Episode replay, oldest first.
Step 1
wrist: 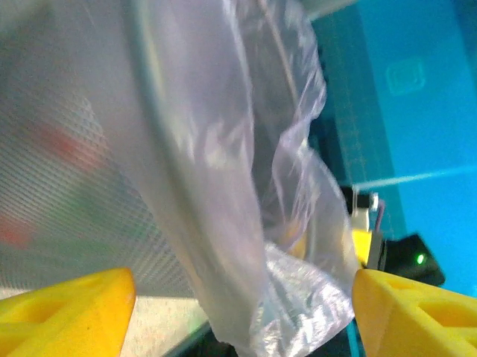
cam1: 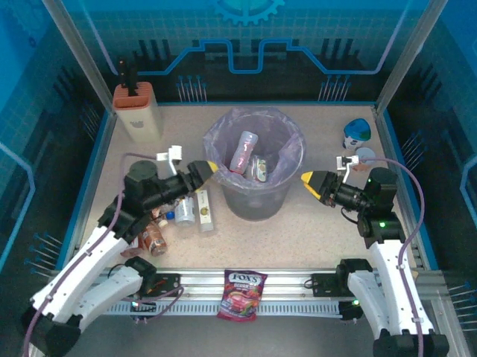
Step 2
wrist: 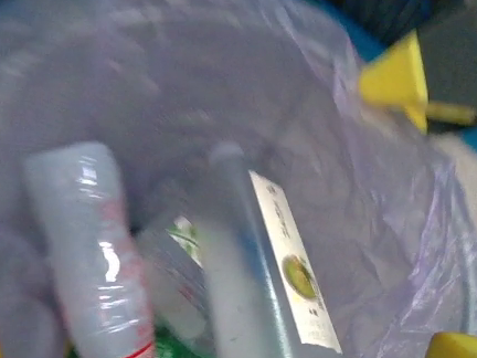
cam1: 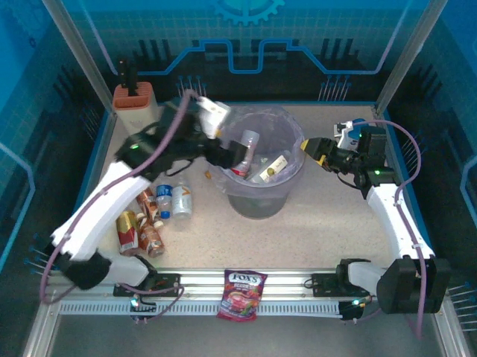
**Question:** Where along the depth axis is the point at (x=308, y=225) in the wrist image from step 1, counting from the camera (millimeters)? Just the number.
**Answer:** 252

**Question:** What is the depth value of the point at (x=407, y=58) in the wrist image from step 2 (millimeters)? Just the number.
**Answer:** 228

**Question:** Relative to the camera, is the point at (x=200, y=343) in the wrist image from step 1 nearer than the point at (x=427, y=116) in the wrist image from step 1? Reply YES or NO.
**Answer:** YES.

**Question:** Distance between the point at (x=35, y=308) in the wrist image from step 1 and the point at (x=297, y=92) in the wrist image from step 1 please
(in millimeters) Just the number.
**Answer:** 276

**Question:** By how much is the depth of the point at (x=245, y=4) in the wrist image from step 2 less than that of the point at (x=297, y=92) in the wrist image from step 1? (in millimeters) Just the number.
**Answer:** 58

